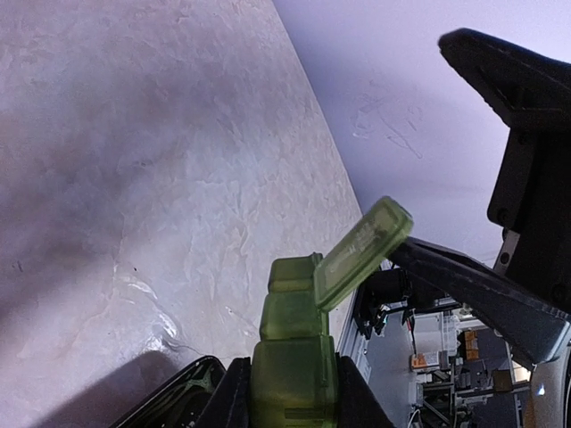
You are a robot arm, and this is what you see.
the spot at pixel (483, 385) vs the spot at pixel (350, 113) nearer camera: the spot at pixel (350, 113)
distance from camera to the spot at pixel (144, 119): 20.6 cm
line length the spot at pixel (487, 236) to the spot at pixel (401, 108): 37.7 cm
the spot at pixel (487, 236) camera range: 66.0 cm
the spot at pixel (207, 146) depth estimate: 26.4 cm
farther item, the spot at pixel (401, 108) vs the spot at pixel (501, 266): the spot at pixel (401, 108)
